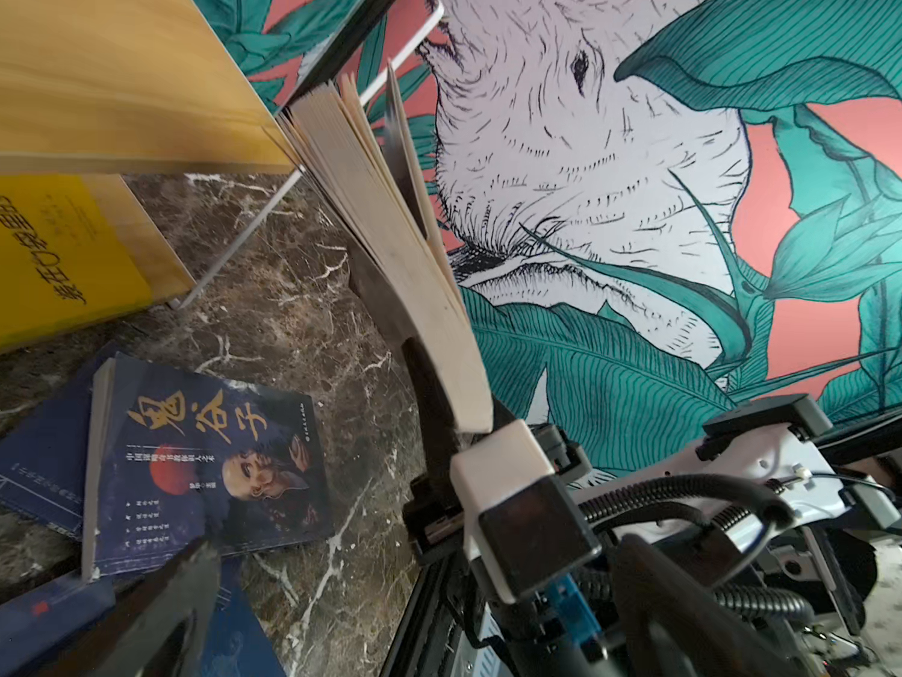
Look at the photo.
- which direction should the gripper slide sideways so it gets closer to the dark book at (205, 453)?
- left
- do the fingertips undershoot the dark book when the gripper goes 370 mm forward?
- no
